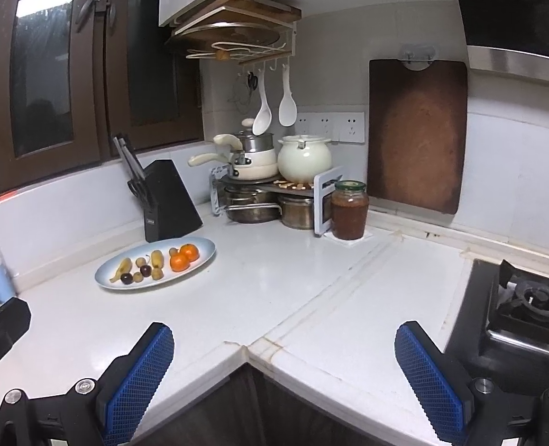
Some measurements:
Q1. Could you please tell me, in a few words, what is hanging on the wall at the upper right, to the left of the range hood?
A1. A brown cutting board

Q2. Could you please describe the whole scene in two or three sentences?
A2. This is a kitchen corner with a white countertop, where a plate of fruit, a knife holder, several pots and a jar are set out. Utensils hang above the pots, a brown board hangs on the wall, and part of a black stove is visible on the right. Two gripper fingers with blue textured pads reach in from the bottom of the picture.

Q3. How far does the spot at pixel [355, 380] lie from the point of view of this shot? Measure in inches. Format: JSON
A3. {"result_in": 13.4}

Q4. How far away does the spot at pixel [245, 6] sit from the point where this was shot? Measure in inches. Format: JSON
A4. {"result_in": 22.2}

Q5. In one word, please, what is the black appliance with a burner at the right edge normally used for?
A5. Cooking

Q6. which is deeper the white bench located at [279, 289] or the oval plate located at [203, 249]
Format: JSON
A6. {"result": "oval plate"}

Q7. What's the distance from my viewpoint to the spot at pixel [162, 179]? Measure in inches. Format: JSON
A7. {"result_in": 29.9}

